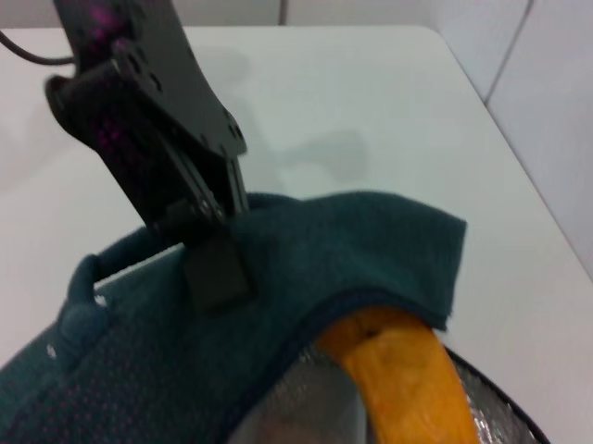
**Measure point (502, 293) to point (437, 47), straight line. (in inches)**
About 12.3 in.

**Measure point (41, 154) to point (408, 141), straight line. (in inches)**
About 13.1 in.

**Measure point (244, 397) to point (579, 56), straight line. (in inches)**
About 15.9 in.

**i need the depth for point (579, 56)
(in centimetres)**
Point (579, 56) sits about 44.6 cm away.

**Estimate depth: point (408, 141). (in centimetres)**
Maybe 53.5 cm.

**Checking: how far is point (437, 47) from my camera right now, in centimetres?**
Around 63.0 cm.

